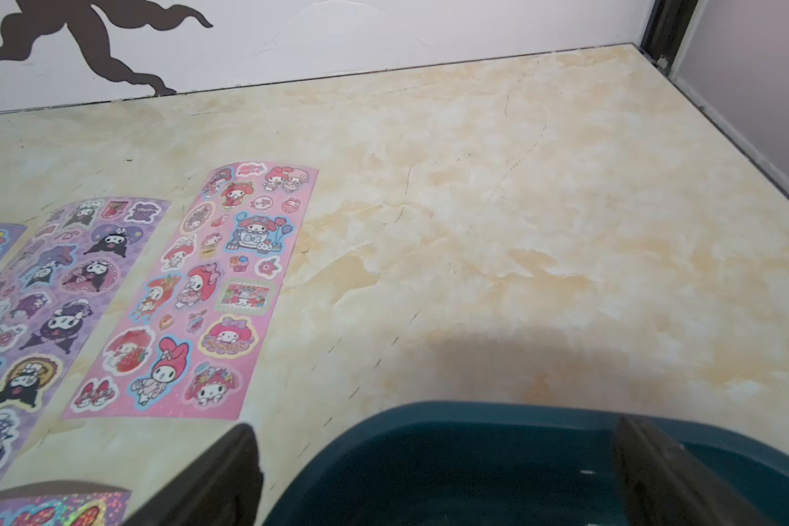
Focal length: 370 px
Prompt: lateral offset of the sticker sheet at (x=177, y=360) from the gripper fingers (inches)?
Response: 5.4 in left, approximately.

